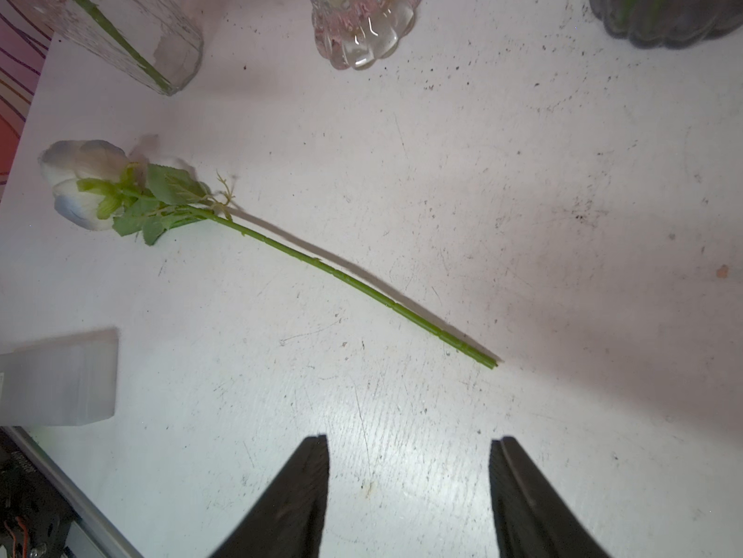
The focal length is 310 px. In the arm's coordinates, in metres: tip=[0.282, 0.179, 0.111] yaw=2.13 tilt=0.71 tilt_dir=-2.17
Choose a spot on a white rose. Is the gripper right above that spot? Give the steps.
White rose: pixel (83, 182)
Where the gripper would land: (472, 397)
Error right in the picture ~ -0.340 m
Error up in the picture ~ 0.158 m
Picture right, in the arm's axes = (cos(yaw), sin(yaw)) = (cos(2.13), sin(2.13)) = (-0.531, 0.848)
Picture up, in the arm's axes = (-sin(yaw), cos(yaw)) = (-0.848, -0.531)
Move = error right * picture right + error up * picture up = -0.340 * (-0.531, 0.848) + 0.158 * (-0.848, -0.531) = (0.047, -0.372) m
Goal = tip + move = (0.282, 0.179) + (0.047, -0.372) = (0.329, -0.193) m
Distance to move = sqrt(0.047**2 + (-0.372)**2) = 0.375 m
Lined up (within 0.02 m)? 0.375 >= 0.02, so no
